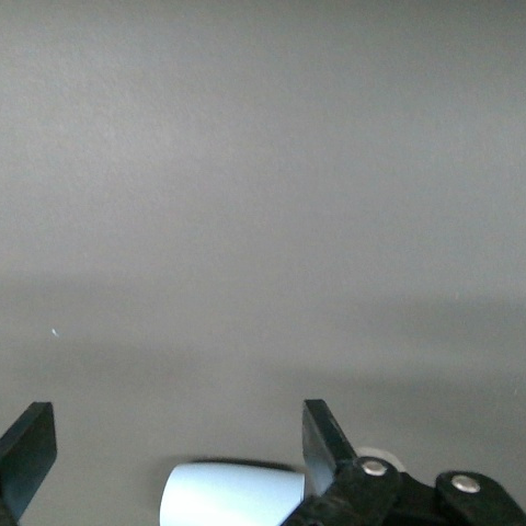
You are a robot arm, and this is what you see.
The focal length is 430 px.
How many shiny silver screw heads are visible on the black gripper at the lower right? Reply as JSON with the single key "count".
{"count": 2}
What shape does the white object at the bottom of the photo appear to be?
It looks roughly cylindrical.
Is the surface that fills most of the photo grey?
Yes, the surface is grey.
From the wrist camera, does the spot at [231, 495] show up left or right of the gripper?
right
